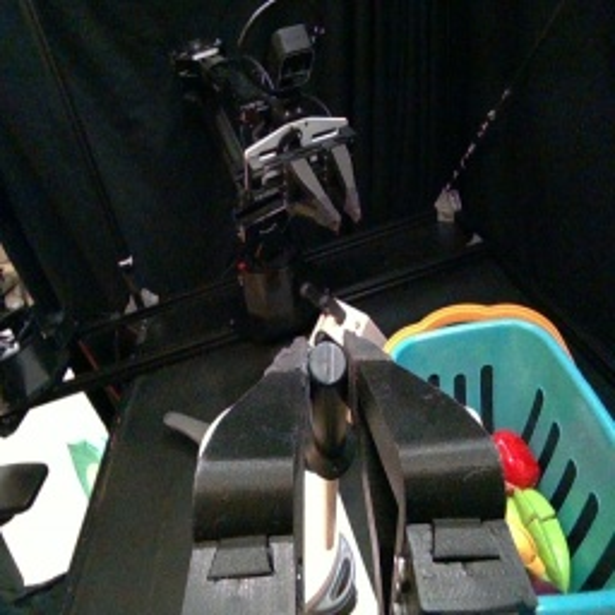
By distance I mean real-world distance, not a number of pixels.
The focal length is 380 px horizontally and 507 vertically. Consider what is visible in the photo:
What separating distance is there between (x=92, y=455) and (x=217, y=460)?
5.075 ft

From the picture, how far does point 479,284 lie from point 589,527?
408 mm

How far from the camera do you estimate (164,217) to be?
2.803 feet

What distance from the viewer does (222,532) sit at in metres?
0.072

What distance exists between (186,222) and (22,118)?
0.336 meters

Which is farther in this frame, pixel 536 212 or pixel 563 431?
pixel 536 212

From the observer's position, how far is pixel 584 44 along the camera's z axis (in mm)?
485

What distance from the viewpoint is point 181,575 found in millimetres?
431

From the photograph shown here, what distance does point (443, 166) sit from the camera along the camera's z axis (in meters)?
0.833

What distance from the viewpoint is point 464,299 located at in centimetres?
67.5

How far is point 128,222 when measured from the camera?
2.763 ft

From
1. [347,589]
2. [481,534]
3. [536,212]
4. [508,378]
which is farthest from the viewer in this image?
[536,212]

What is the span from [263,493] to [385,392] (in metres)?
0.039

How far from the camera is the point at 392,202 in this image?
86.9 centimetres

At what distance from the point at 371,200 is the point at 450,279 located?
0.234 meters

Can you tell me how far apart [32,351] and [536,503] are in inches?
33.98

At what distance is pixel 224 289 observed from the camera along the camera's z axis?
35.23 inches

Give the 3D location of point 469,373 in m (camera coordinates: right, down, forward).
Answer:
(0.193, 0.058, 0.447)

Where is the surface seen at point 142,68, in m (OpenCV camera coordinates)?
(-0.326, -0.358, 0.742)

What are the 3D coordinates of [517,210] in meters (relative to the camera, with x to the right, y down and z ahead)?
(0.374, -0.131, 0.664)

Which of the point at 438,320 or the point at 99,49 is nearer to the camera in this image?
the point at 438,320

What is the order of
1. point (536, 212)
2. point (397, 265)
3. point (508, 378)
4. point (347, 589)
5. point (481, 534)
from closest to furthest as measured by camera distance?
point (481, 534) → point (347, 589) → point (508, 378) → point (536, 212) → point (397, 265)

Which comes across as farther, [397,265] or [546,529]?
[397,265]
